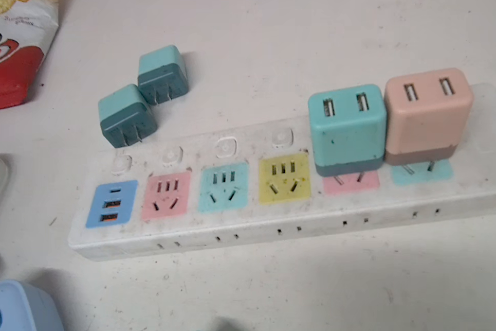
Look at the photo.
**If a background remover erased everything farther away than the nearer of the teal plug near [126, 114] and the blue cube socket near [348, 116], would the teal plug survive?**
no

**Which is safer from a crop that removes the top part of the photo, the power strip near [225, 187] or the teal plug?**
the power strip

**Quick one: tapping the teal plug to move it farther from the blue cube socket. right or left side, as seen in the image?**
right

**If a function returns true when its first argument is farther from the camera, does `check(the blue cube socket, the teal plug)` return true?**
no

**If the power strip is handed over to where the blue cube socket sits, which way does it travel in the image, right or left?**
right

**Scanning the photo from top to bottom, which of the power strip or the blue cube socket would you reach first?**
the blue cube socket

